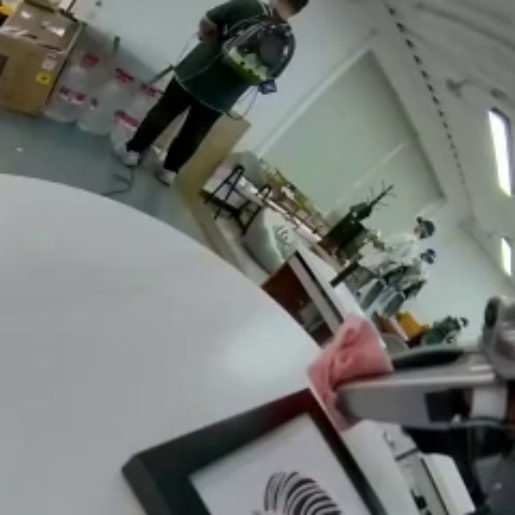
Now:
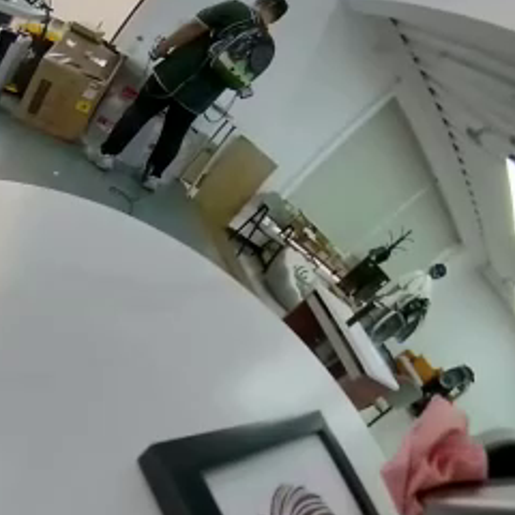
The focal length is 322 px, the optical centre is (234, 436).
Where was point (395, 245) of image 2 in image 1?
[377, 201]
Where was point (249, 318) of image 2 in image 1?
[233, 299]
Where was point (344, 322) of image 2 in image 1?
[328, 283]
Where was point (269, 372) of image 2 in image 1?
[255, 355]
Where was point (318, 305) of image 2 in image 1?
[300, 266]
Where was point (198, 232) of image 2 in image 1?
[174, 205]
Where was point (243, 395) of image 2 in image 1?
[229, 384]
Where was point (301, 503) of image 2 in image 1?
[295, 489]
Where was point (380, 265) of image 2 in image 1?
[362, 221]
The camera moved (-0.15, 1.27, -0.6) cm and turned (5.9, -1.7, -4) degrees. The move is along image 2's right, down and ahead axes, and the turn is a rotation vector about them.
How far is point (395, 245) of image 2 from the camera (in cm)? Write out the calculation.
In image 1: (377, 201)
Lens distortion: too large to triangulate
Depth by eye ≈ 382.3 cm
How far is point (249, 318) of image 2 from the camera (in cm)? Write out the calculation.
In image 1: (233, 299)
Lens distortion: too large to triangulate
Depth by eye ≈ 26.5 cm
